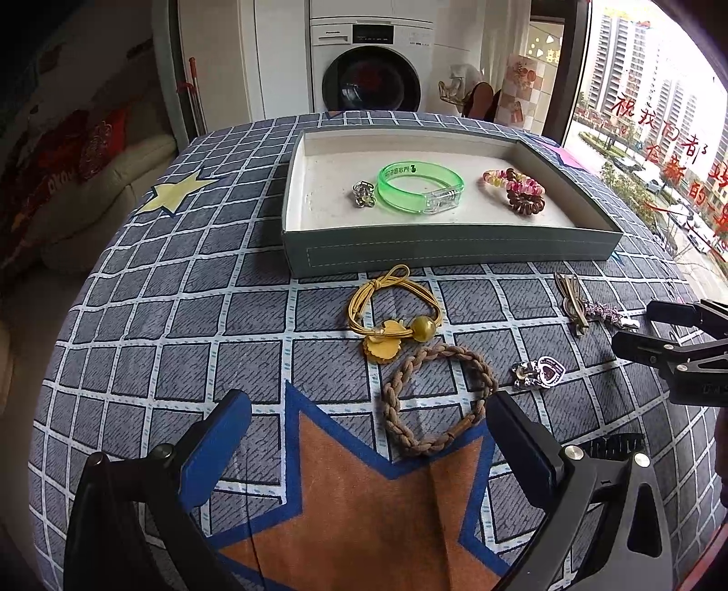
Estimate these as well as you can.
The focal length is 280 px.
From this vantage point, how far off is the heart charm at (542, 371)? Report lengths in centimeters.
approximately 13.0 centimeters
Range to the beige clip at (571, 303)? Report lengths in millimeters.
approximately 162 millimeters
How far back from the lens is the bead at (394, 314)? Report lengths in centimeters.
approximately 15.7 centimeters
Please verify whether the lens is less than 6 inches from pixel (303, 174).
no
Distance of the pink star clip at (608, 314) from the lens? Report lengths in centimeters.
approximately 15.2 centimeters
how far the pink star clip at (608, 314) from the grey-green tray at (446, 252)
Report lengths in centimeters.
approximately 13.6 centimeters
